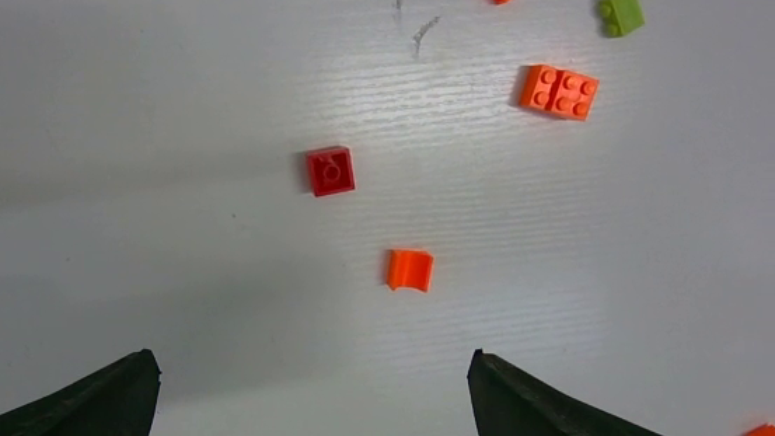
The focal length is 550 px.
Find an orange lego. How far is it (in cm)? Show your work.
Pixel: (409, 267)
Edges: (389, 269), (431, 271)
Size in the image = √((431 - 389)² + (271 - 269)²) = 42 px
True size ≈ 1.8 cm
Distance from the camera = focal length × true size / size in the image = 550 × 1.8 / 42 = 23.6 cm
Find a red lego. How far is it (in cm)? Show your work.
Pixel: (328, 166)
Edges: (326, 148), (335, 192)
Size in the image = √((335 - 326)² + (192 - 148)²) = 45 px
True size ≈ 1.7 cm
Distance from the camera = focal length × true size / size in the image = 550 × 1.7 / 45 = 20.8 cm
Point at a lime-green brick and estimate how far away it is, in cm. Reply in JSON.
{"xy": [618, 7], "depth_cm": 20.9}
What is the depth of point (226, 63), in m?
0.198
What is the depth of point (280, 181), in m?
0.215
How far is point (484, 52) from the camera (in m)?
0.212
